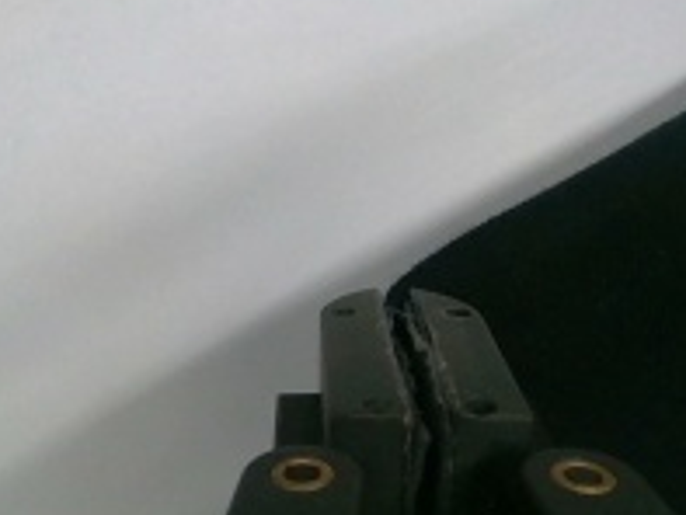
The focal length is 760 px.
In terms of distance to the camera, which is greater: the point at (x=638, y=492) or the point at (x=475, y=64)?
The point at (x=475, y=64).
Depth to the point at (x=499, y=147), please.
0.205 metres.
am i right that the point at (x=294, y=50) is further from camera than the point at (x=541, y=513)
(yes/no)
Yes.
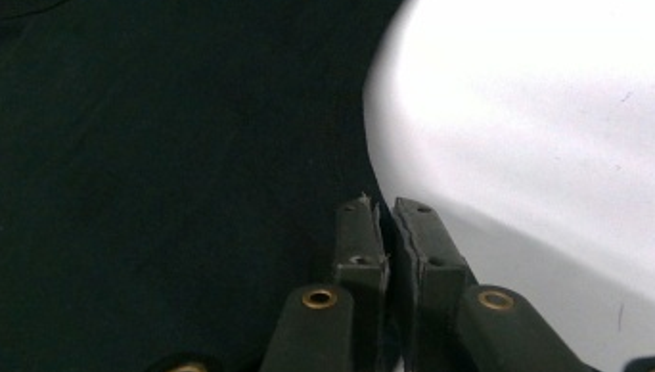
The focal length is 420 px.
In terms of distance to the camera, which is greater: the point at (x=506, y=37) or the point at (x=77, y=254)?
The point at (x=77, y=254).
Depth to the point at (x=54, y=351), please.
0.157 metres.
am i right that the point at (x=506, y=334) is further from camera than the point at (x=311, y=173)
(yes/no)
No.
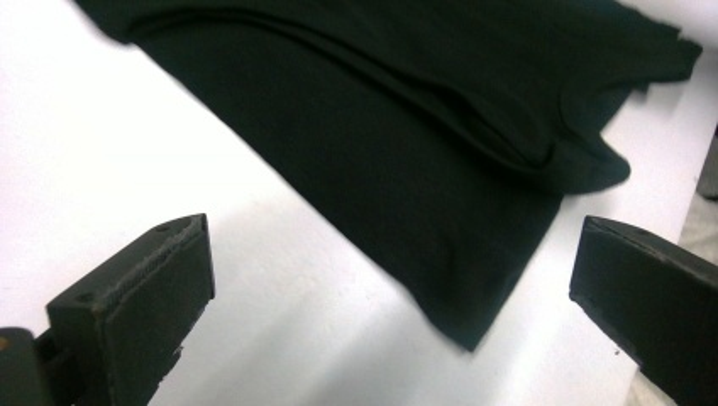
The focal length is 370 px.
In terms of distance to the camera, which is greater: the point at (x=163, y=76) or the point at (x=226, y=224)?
The point at (x=163, y=76).
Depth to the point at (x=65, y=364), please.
0.050 metres.
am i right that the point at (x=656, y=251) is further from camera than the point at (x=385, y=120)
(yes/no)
No.
